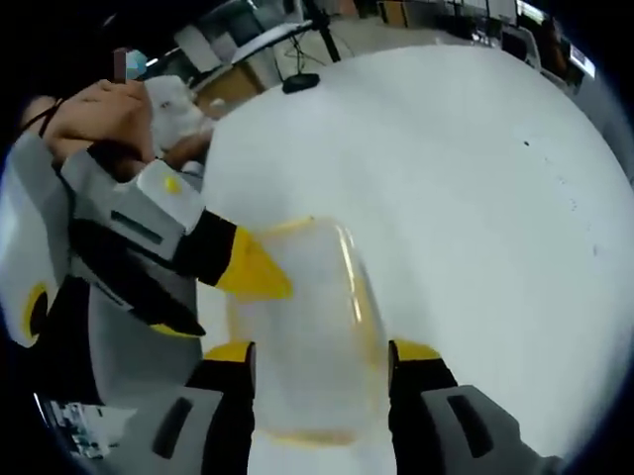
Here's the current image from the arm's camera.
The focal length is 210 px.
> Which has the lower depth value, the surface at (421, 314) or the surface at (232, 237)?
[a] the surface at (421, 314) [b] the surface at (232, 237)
[b] the surface at (232, 237)
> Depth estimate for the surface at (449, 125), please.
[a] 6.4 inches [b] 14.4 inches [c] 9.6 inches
[c] 9.6 inches
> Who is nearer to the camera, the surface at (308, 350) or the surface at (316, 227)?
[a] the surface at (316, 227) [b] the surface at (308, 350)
[b] the surface at (308, 350)
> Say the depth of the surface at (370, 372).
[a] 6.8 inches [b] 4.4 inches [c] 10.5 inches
[a] 6.8 inches
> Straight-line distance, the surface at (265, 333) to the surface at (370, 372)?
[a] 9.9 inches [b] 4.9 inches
[b] 4.9 inches
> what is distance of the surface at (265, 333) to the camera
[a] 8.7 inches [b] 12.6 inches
[a] 8.7 inches
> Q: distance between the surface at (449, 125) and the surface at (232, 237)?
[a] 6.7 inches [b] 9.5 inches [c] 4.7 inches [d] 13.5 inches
[d] 13.5 inches
